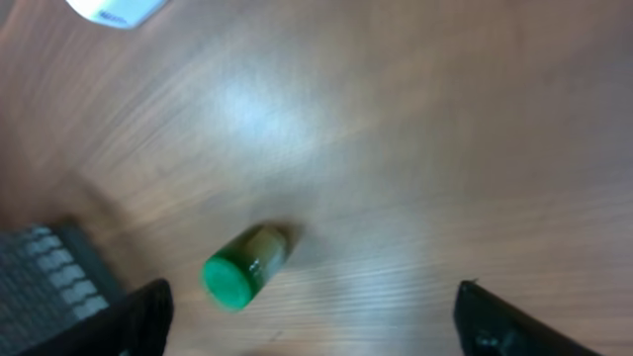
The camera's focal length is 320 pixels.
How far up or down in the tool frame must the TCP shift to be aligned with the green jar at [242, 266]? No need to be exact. Down 15 cm.
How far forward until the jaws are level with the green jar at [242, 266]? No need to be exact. 19 cm.
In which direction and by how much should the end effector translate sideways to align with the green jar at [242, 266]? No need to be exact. Left 7 cm.
